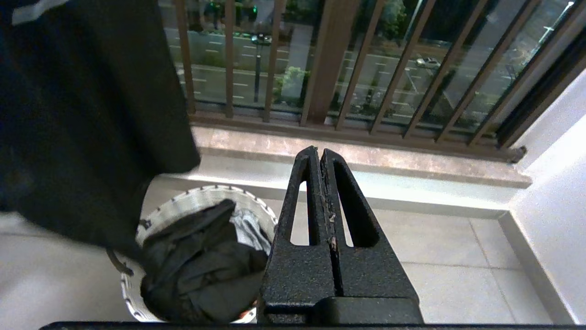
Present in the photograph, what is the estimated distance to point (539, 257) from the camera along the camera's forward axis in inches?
44.59

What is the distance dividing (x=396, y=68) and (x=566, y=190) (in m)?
0.788

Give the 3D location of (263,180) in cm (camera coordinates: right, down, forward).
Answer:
(-12.5, 6.2, 116.0)

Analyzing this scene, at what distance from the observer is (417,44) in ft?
2.837

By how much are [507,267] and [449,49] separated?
2.979 ft

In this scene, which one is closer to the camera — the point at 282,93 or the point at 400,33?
the point at 400,33

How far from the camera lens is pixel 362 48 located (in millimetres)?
865

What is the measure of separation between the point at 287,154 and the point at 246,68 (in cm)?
31.3

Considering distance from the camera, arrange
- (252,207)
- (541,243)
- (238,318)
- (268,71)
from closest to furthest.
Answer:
1. (238,318)
2. (252,207)
3. (268,71)
4. (541,243)

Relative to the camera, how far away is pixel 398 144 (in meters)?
1.093

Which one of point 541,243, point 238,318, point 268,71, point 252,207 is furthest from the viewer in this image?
point 541,243

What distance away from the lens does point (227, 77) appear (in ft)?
3.042

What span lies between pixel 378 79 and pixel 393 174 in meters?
0.348

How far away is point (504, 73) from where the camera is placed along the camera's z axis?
37.78 inches

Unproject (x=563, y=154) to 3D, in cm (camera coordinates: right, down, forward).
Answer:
(95.8, -3.7, 104.7)

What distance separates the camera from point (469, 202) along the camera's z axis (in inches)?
49.21

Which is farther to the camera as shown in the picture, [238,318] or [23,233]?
[23,233]

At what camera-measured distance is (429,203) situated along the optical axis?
1.243 m

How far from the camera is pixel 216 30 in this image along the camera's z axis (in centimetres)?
85.0

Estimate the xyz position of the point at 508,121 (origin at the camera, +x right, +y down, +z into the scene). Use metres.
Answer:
(0.813, -0.165, 1.116)

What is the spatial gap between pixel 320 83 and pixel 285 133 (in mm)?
215

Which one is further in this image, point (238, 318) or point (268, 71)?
point (268, 71)

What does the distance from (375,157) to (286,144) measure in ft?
1.066
